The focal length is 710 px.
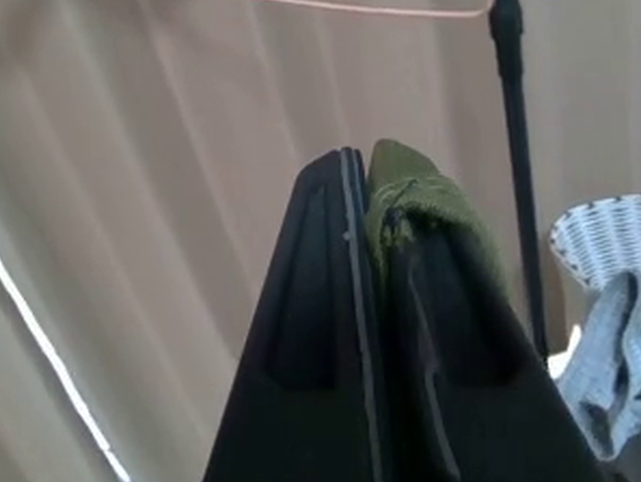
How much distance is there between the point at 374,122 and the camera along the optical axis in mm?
949

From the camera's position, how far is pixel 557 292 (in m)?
1.006

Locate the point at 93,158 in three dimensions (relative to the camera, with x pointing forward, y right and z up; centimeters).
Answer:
(81.3, -26.8, 9.8)

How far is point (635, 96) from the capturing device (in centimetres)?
112.6

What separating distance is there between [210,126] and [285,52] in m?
0.129

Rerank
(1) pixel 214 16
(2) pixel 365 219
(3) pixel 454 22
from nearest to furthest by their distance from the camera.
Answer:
(2) pixel 365 219
(1) pixel 214 16
(3) pixel 454 22

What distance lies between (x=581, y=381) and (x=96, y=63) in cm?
61.6

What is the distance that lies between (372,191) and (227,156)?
0.793 meters

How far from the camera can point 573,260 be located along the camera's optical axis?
0.900 metres

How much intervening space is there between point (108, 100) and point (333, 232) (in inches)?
28.55

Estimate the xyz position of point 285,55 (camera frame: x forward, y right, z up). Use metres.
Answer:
(0.837, -0.044, 0.226)

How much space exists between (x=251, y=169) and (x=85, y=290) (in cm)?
26.2

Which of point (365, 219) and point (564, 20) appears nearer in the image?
point (365, 219)

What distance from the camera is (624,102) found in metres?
1.122

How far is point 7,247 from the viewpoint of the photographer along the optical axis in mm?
809

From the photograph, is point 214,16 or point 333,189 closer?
point 333,189

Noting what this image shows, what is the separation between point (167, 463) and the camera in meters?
1.082

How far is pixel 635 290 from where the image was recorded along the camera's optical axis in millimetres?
703

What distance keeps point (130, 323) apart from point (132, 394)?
4.53 inches

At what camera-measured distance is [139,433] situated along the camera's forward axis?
3.380ft

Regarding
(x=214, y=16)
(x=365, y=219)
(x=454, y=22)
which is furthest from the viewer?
(x=454, y=22)

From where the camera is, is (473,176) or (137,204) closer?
(137,204)

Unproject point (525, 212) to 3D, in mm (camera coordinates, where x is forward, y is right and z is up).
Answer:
(811, 234, 34)
